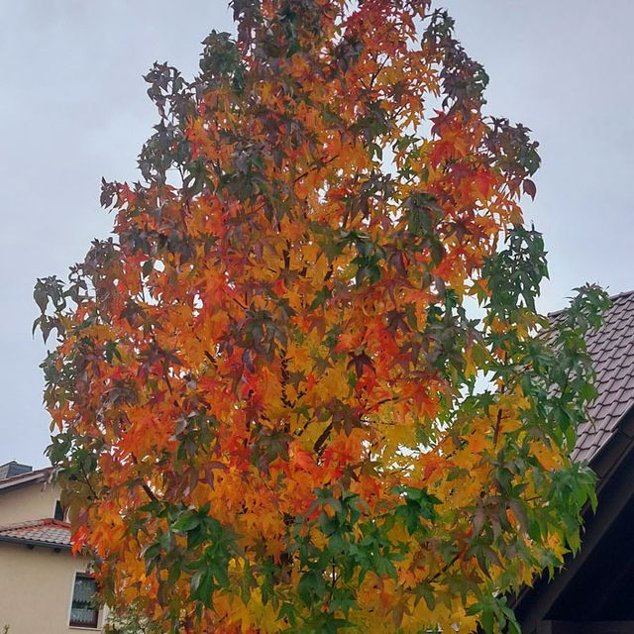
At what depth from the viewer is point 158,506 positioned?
373 centimetres

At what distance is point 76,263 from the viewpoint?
17.5 ft

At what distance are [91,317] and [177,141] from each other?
135 centimetres

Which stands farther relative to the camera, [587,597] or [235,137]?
[587,597]

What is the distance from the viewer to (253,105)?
4.88 metres

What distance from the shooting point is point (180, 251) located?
4.17m

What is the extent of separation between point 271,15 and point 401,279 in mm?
3093

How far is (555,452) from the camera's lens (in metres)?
3.83

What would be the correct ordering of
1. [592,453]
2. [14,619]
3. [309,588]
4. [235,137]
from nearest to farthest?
[309,588] → [235,137] → [592,453] → [14,619]

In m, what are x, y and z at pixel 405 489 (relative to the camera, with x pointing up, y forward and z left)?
(-0.84, 3.55, -0.43)

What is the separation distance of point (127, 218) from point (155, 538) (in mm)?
2344

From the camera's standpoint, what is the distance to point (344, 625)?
3.53 metres

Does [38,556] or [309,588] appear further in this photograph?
[38,556]

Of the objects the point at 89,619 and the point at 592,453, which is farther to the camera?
the point at 89,619

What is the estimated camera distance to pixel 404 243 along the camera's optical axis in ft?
13.0

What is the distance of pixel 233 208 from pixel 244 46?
1770 millimetres

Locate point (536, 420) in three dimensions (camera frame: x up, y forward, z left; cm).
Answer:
(-53, 373, -112)

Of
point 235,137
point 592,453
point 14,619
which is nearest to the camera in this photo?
point 235,137

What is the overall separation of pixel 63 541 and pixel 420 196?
2166 centimetres

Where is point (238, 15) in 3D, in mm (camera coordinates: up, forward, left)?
(2237, 5410, 584)

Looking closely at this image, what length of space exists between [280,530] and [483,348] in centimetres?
145

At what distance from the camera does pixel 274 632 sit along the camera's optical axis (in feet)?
12.3

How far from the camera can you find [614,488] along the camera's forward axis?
5.99 meters
